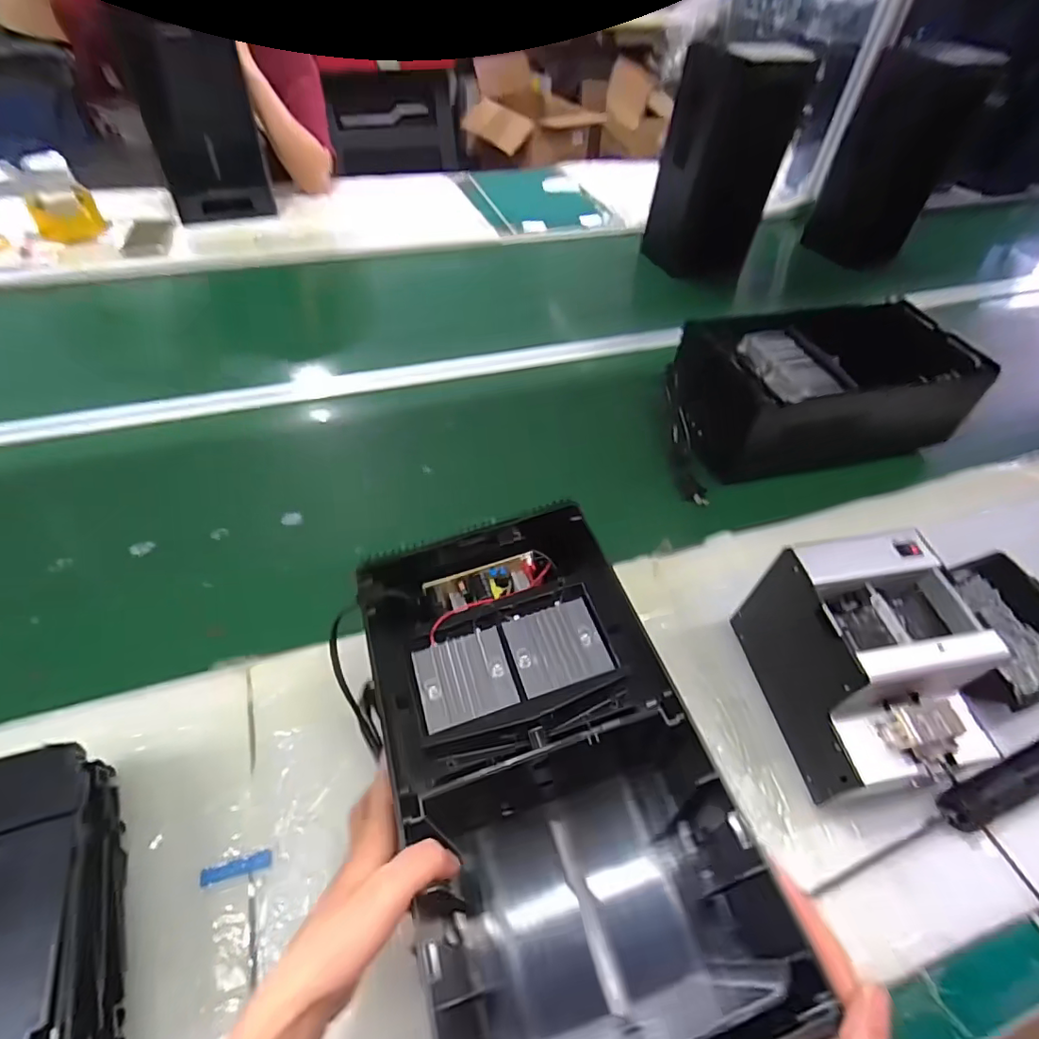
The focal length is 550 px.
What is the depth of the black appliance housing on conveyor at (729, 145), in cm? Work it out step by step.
Endpoints: (757, 42), (696, 278)
Physical size ≈ 46.4 cm
Apparent size = √((757 − 696)² + (278 − 42)²) = 244 px
Depth = focal length × physical size / apparent size = 550 × 46.4 / 244 = 104.6 cm
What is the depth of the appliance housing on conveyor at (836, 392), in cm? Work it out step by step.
Endpoints: (674, 404), (1000, 372)
Physical size ≈ 44.1 cm
Apparent size = √((1000 − 674)² + (404 − 372)²) = 328 px
Depth = focal length × physical size / apparent size = 550 × 44.1 / 328 = 73.9 cm
